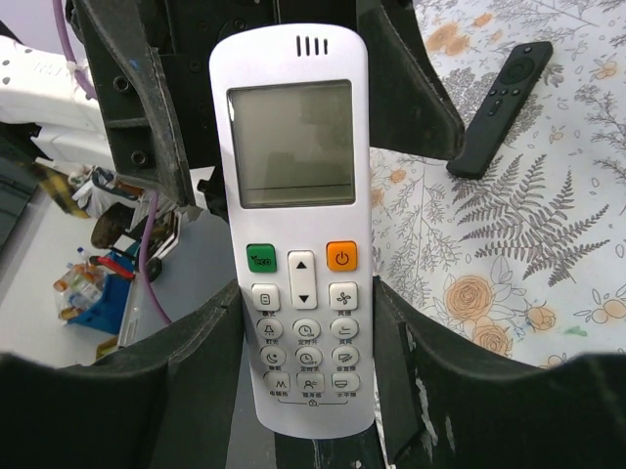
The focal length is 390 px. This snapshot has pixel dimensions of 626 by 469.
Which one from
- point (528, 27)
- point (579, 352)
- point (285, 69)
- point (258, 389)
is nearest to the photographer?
point (258, 389)

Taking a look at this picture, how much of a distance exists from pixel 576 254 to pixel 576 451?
0.299 metres

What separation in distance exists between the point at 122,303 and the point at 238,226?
232.9cm

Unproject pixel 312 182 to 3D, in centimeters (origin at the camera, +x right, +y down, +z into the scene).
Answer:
(0.0, -1.7, 11.8)

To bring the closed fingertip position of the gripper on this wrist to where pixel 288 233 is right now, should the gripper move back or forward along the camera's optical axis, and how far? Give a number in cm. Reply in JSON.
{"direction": "back", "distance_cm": 2.6}

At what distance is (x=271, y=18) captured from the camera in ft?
0.605

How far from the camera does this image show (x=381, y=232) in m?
0.417

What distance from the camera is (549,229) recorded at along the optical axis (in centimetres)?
29.6

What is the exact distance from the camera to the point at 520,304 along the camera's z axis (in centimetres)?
28.7

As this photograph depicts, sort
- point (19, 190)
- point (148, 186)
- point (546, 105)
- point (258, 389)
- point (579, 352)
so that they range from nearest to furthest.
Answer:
point (258, 389) → point (148, 186) → point (579, 352) → point (546, 105) → point (19, 190)

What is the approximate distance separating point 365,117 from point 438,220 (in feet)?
0.925

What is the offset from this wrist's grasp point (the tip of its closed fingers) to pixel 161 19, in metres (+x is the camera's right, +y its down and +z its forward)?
(-0.067, -0.118, 0.022)

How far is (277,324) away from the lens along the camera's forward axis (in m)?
0.125

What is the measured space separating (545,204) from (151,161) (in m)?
0.294

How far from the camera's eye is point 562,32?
0.369 metres

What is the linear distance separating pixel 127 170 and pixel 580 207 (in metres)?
0.307

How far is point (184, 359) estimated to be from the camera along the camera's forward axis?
0.076 meters

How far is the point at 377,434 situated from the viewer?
6.1cm

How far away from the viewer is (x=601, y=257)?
0.264 metres

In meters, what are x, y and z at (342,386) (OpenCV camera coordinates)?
(0.011, 0.053, 0.138)

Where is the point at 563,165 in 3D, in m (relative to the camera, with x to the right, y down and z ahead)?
(0.205, -0.060, 0.311)

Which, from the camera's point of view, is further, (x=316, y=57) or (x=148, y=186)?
(x=148, y=186)

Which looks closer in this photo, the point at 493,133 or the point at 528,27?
the point at 493,133

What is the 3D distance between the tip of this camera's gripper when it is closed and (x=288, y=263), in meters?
0.026

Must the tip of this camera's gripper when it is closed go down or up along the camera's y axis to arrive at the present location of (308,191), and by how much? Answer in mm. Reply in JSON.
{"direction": "up", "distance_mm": 34}

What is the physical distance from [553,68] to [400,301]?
36.1 centimetres
